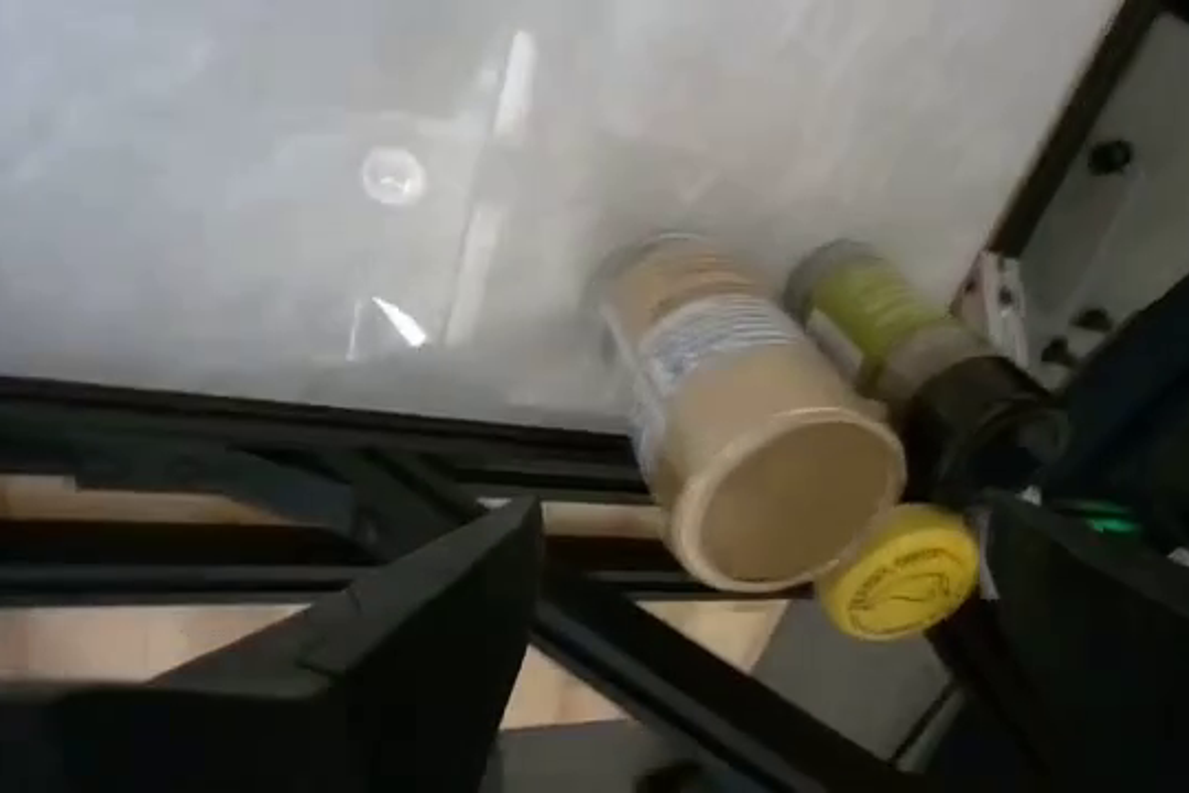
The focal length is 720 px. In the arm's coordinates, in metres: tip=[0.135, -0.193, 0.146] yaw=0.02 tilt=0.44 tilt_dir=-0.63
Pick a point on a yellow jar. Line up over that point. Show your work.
Yellow jar: at (886, 560)
Spot straight below the gripper: (568, 206)
Gap right in the image ≈ 0.062 m
Gap up in the image ≈ -0.077 m
Image right, in the arm's axes = (cos(yaw), sin(yaw)) = (cos(0.02), sin(0.02)) = (1.000, 0.020)
Image up, in the arm's axes = (-sin(yaw), cos(yaw)) = (-0.020, 1.000)
Move = gap right × image right + gap up × image up = 0.062 × (1.000, 0.020) + (-0.077) × (-0.020, 1.000) = (0.064, -0.076) m
Goal = tip + move = (0.135, -0.193) + (0.064, -0.076) = (0.199, -0.269) m
Length of the move = √(0.064² + (-0.076)²) = 0.099 m
Lined up already (within 0.02 m)? 0.099 ≥ 0.02, so no
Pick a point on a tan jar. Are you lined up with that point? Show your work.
Tan jar: at (743, 450)
Spot straight below the gripper: (568, 206)
Gap right in the image ≈ 0.016 m
Gap up in the image ≈ -0.022 m
Image right, in the arm's axes = (cos(yaw), sin(yaw)) = (cos(0.02), sin(0.02)) = (1.000, 0.020)
Image up, in the arm's axes = (-sin(yaw), cos(yaw)) = (-0.020, 1.000)
Move = gap right × image right + gap up × image up = 0.016 × (1.000, 0.020) + (-0.022) × (-0.020, 1.000) = (0.016, -0.022) m
Goal = tip + move = (0.135, -0.193) + (0.016, -0.022) = (0.151, -0.215) m
Length of the move = √(0.016² + (-0.022)²) = 0.027 m
Lined up (within 0.02 m)? 0.027 ≥ 0.02, so no
